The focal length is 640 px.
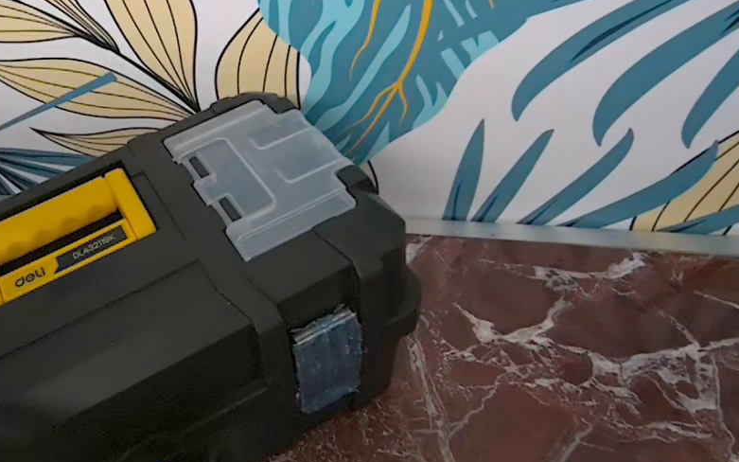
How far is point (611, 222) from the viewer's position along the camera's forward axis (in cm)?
68.8

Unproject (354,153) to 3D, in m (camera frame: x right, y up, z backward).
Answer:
(-0.019, 0.070, -0.637)

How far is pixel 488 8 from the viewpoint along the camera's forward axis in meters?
0.542

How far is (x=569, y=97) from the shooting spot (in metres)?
0.598

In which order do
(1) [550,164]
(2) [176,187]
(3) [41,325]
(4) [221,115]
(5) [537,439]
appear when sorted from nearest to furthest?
(3) [41,325] < (2) [176,187] < (4) [221,115] < (5) [537,439] < (1) [550,164]

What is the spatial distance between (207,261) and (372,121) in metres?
0.277

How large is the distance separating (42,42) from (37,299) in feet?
1.016

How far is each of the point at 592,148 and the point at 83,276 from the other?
0.452 metres

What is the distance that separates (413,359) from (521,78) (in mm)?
233

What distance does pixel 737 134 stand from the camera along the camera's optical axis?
61.9 cm

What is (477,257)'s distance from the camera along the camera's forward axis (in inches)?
24.97

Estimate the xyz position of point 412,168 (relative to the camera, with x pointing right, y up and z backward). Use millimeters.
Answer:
(33, 57, -650)

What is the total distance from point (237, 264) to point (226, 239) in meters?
0.021

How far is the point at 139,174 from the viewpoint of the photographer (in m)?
0.427

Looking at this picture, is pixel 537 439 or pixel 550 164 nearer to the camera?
pixel 537 439

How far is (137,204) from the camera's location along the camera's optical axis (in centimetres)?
41.0

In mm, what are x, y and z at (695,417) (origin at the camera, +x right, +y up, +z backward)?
(216, -122, -548)

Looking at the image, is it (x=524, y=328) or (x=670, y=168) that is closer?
(x=524, y=328)

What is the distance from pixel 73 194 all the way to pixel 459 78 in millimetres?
337

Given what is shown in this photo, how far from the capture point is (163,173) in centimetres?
42.6

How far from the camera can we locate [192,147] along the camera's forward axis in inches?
17.62

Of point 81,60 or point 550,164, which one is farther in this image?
point 550,164

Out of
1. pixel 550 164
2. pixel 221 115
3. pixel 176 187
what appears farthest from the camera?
pixel 550 164
